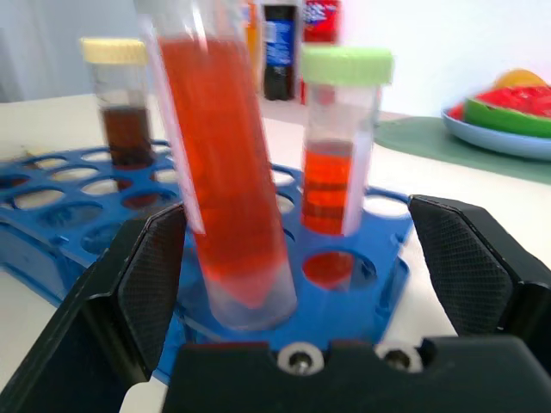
Of the surface at (470, 395) and the surface at (69, 256), the more distant from the viewpoint is the surface at (69, 256).
In this image, the depth of the surface at (261, 258) is roughly 10 centimetres.
Along the camera's viewing axis, the surface at (284, 274) is 10 centimetres out.
The camera sees the surface at (253, 147) at a depth of 9 centimetres.
